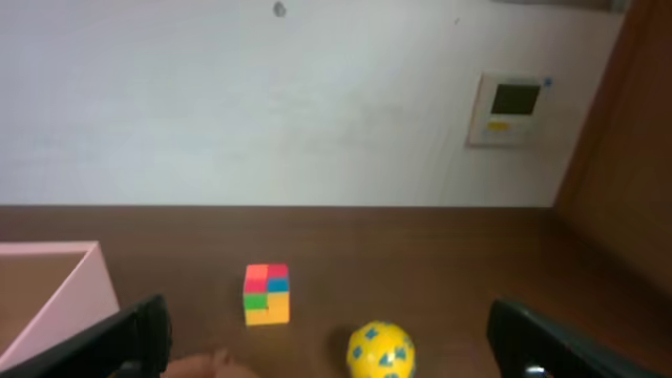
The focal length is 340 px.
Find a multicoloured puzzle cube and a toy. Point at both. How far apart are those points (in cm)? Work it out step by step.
Multicoloured puzzle cube: at (267, 277), depth ≈ 39.3 cm
Toy: at (381, 350), depth ≈ 30.4 cm
Difference across the image ≈ 12.7 cm
Depth difference = 39.3 − 30.4 = 8.9 cm
Straight-line distance = √(difference across the image² + depth difference²) = √(12.7² + 8.9²) = 15.5 cm
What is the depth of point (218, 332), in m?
0.38
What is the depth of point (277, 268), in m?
0.41
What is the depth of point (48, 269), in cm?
35.0
